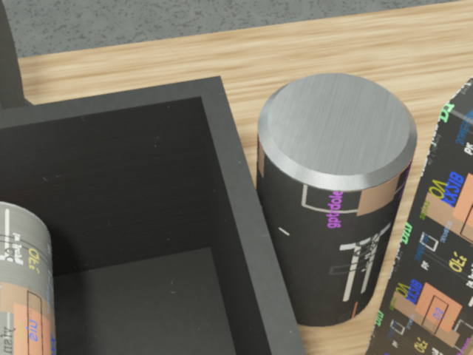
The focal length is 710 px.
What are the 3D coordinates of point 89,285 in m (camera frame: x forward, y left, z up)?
(0.380, 0.079, -0.058)

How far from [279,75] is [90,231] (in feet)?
0.626

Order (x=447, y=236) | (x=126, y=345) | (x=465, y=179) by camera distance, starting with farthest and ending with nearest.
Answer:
(x=126, y=345) → (x=447, y=236) → (x=465, y=179)

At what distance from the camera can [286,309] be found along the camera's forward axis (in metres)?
0.240

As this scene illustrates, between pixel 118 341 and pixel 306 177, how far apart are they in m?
0.146

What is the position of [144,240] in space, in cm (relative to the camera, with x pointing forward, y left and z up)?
(37.6, 4.9, -3.3)

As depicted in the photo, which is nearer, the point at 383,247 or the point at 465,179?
the point at 465,179

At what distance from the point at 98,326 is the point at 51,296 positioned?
91 millimetres

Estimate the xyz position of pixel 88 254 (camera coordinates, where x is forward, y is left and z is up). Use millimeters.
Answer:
(374, 78, -40)

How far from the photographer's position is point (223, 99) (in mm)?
303

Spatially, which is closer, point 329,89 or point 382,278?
point 329,89

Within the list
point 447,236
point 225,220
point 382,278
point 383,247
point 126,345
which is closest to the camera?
point 447,236

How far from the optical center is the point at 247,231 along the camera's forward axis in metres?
0.260

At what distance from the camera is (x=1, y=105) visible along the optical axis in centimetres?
32.5

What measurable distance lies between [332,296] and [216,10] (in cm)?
157.1

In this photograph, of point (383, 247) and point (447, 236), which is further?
point (383, 247)

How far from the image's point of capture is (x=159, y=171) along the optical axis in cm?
33.6

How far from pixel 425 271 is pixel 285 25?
0.949 feet

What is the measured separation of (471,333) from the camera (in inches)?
10.94

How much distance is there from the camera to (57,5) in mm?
1845

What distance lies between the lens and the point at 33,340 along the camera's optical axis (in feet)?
0.817

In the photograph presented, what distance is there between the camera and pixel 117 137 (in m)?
0.312

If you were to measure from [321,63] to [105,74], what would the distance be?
0.491ft
